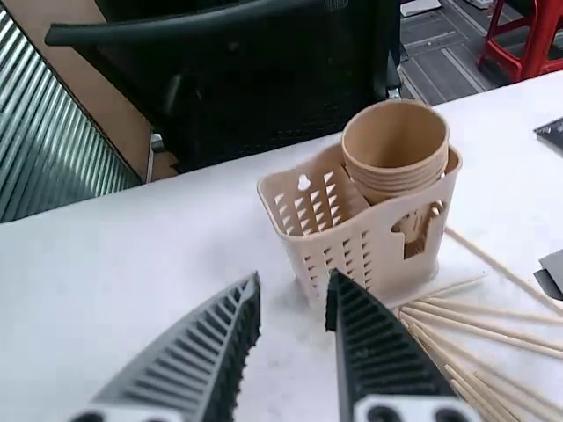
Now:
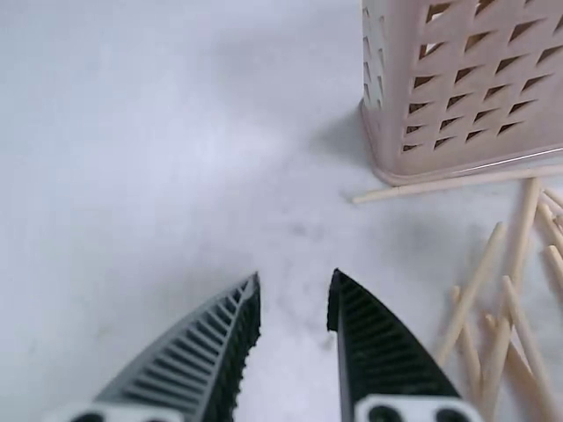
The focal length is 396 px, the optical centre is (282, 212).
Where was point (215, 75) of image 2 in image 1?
[206, 272]
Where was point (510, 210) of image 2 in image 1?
hidden
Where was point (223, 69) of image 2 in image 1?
[210, 267]
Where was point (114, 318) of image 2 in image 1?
out of view
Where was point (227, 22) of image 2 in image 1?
[207, 236]
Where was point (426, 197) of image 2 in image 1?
hidden
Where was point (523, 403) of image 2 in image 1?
out of view
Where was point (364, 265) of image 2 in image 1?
[315, 374]
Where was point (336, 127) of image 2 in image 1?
[284, 293]
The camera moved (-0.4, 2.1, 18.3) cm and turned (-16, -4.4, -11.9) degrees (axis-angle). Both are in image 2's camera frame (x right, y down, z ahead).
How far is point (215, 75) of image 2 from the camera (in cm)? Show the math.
Match in image 1: (206, 272)
Lens distortion: small
Corrected for the turn = (206, 272) rotated by (16, 4.4, 11.9) degrees = (238, 148)
Shift in y = 148 - 75 = 73 px
Pixels from centre = 148 - 212 = -64 px
Depth = (focal length · move down - pixels from centre · move ahead) / shift = (396 · 2.1 - (-64) · 18.3) / 73 = (831.6 - (-1171.2)) / 73 = 2002.8 / 73 = 27.4 cm
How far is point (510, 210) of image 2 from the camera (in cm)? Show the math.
Match in image 1: hidden, so can't triangulate
Depth by eye ≈ 20.3 cm
